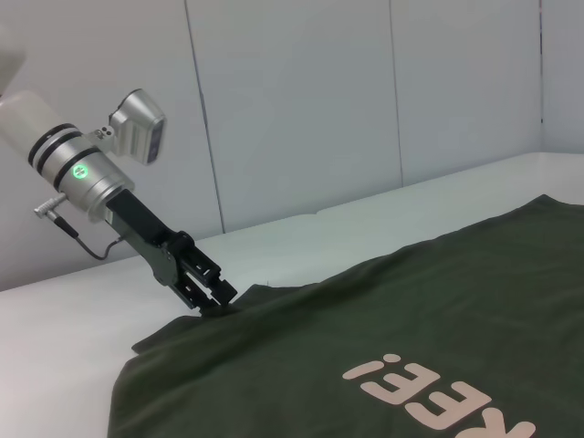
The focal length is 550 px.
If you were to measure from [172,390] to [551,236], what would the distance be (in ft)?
1.60

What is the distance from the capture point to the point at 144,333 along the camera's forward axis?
565 millimetres

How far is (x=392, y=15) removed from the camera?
1033 millimetres

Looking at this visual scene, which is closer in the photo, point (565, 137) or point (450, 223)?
point (450, 223)

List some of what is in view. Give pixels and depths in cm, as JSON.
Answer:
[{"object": "white wall", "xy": [301, 100], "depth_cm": 97.6}]

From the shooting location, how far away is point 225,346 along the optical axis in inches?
19.37

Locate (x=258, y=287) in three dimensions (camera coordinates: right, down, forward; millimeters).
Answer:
(-44, 76, 633)

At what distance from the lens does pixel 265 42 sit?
92.7 cm

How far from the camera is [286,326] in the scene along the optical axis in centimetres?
52.2

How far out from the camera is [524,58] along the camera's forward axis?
1204mm

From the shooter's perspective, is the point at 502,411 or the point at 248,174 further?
the point at 248,174

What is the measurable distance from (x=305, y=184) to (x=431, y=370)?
24.57 inches

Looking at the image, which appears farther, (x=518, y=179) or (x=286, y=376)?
(x=518, y=179)

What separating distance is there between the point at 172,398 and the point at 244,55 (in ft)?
2.10

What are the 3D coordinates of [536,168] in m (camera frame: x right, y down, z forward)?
(0.467, -0.104, 1.091)

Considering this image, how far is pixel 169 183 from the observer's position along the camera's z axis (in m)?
0.89

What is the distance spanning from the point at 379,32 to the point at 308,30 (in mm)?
149

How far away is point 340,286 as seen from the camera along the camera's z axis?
23.39 inches
